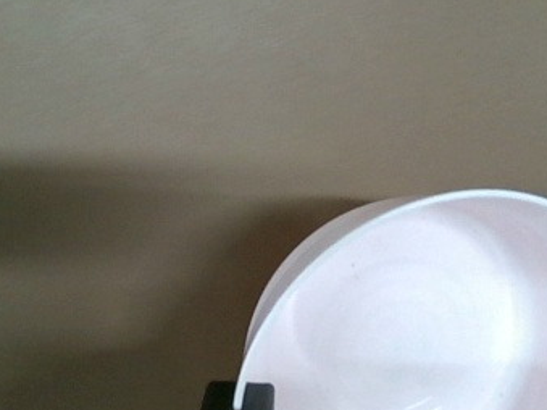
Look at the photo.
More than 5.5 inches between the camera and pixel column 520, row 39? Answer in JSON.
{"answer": true}
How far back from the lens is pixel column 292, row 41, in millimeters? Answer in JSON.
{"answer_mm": 203}
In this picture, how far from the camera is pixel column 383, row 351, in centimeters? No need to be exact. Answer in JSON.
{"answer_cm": 21}
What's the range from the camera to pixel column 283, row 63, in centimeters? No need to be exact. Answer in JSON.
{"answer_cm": 20}
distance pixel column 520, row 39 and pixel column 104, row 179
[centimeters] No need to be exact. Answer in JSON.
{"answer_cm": 15}
